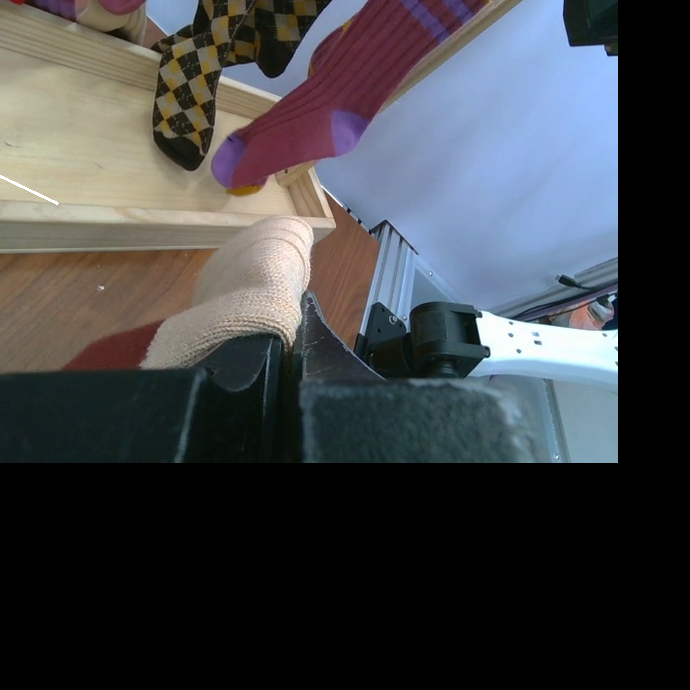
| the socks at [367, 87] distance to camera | 30.4 cm |
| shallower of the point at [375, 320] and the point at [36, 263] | the point at [36, 263] |
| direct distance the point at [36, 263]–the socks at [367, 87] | 30.5 cm |
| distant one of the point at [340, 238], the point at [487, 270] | the point at [487, 270] |
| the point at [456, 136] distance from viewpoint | 59.1 cm |
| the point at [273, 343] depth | 9.0 cm |
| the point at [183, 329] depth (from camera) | 9.6 cm |
